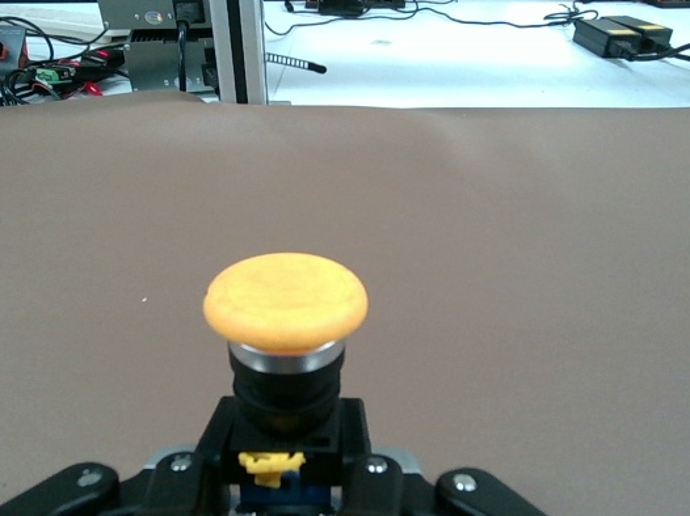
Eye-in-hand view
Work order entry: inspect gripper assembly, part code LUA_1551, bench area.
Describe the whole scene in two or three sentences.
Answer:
A black device topped with a round yellow-orange cap sits at the bottom of the view, in front of a plain brown surface. Behind that surface is a white area with black cables, small black boxes and some electronic equipment. A grey upright post stands near the top left.
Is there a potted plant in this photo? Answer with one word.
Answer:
No
Camera-to-button at 287,300 range, in centimeters? No need to be exact. Reply in plain English.
Answer:
The camera is 11 centimeters from the button at 287,300.
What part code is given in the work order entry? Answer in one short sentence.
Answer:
The part code is LUA_1551.
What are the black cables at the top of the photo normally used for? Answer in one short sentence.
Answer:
They are normally used to carry power or signals between devices.
